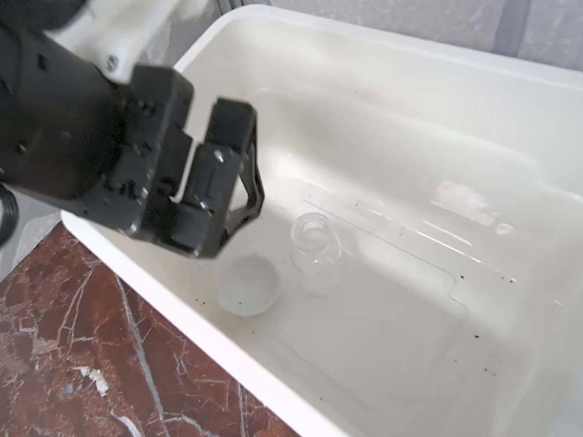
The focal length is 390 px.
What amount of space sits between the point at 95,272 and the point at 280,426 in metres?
0.282

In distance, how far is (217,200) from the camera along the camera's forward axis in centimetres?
16.6

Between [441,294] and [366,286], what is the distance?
0.207 feet

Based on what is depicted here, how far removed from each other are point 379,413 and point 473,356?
0.088 metres

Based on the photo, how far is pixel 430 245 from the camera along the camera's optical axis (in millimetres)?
402

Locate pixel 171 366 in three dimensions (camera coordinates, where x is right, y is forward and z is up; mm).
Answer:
(-123, 377, -143)

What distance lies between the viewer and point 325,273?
0.398 m

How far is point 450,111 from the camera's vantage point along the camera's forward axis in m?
0.309

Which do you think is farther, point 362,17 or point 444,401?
point 362,17

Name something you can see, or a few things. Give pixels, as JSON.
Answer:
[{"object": "dish", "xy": [245, 285]}]

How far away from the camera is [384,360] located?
352 millimetres

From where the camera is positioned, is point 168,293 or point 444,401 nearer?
point 168,293

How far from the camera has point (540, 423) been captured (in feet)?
0.586

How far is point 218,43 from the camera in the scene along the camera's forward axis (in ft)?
1.136

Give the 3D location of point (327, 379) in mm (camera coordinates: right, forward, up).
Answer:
(30, 349, -135)

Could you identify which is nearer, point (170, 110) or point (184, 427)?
point (170, 110)

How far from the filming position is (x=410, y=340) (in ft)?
1.175

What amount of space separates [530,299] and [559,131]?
14.7 centimetres
